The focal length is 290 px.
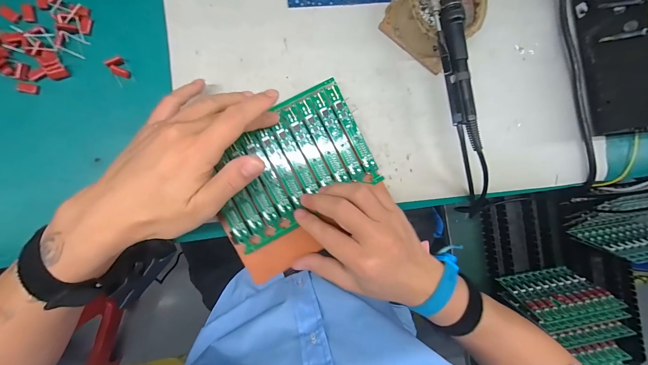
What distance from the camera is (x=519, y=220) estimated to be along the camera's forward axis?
2.087 feet

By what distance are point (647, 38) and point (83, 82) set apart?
1.844 ft

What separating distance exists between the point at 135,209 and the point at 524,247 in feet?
2.388

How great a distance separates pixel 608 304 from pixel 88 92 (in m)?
0.839

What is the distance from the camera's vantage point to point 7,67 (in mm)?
268

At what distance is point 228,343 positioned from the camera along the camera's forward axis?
38.0 centimetres

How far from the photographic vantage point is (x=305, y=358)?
0.327 m

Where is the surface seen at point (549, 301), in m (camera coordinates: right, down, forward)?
(0.410, 0.217, 0.521)

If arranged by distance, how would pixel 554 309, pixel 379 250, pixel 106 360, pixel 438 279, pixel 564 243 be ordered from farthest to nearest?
pixel 106 360, pixel 564 243, pixel 554 309, pixel 438 279, pixel 379 250

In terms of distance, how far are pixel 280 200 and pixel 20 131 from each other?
0.265 m

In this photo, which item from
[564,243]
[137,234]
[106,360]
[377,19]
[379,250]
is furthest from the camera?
[106,360]

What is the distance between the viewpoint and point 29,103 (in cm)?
27.9

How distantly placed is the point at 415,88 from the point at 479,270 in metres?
0.481

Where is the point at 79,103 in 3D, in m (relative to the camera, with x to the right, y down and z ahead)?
(-0.250, -0.081, 0.292)

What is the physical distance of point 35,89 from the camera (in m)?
0.278

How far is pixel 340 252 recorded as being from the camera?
10.31 inches

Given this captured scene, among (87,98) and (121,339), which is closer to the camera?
(87,98)

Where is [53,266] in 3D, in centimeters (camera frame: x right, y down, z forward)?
(-19.1, 5.9, 20.1)

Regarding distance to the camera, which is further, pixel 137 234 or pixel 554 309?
pixel 554 309

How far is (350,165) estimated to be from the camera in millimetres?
304

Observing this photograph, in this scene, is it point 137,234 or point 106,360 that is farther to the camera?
point 106,360

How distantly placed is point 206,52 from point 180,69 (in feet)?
0.104

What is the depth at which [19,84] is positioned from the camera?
0.273 meters
